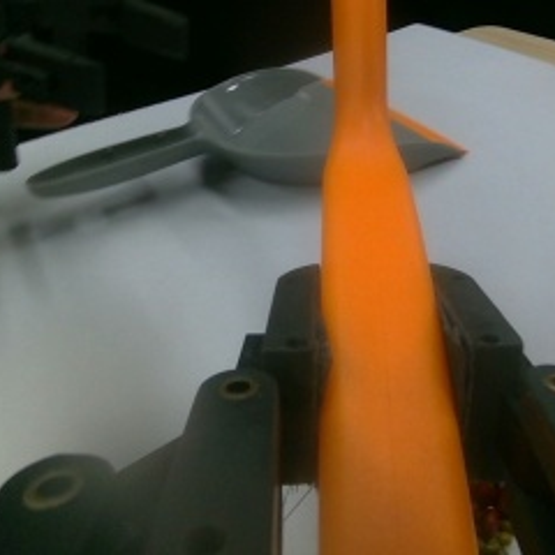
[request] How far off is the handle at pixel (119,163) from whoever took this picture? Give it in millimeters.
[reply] 294 mm.
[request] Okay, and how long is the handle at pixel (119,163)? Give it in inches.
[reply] 4.0 in.
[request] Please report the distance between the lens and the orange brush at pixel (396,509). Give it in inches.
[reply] 2.5 in.
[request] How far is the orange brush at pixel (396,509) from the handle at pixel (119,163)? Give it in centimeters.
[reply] 28.1 cm.
